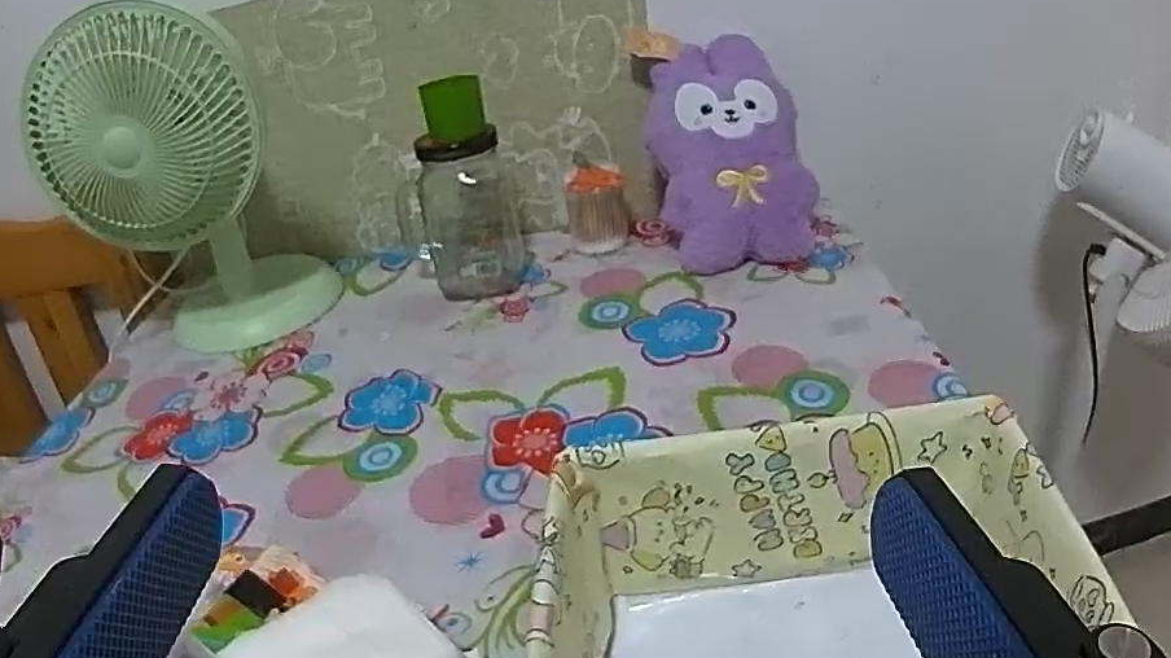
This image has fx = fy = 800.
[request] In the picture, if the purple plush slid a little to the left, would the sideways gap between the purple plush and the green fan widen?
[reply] no
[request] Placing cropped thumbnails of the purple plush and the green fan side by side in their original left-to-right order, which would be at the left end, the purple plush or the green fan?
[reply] the green fan
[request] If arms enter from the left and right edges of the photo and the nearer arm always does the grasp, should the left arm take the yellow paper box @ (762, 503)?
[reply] no
